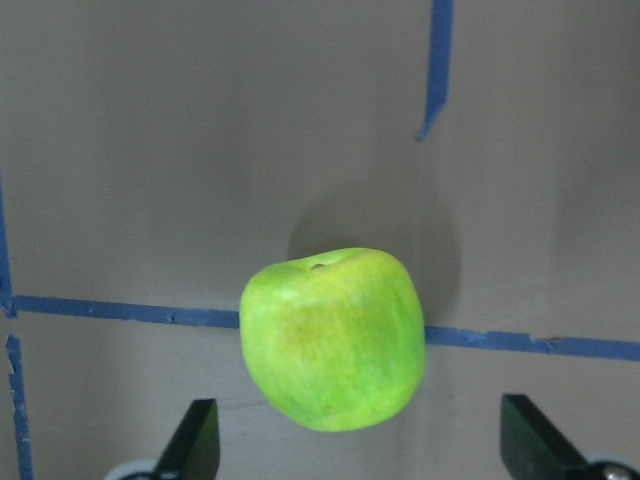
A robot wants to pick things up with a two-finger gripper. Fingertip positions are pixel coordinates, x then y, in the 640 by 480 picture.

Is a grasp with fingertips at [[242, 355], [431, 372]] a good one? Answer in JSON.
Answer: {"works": true}

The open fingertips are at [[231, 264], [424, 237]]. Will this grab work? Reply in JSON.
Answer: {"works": false, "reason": "slips"}

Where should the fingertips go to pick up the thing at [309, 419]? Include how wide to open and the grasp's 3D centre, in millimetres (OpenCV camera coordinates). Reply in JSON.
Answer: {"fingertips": [[241, 337], [431, 326]], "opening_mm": 90, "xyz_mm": [5, 43, 217]}

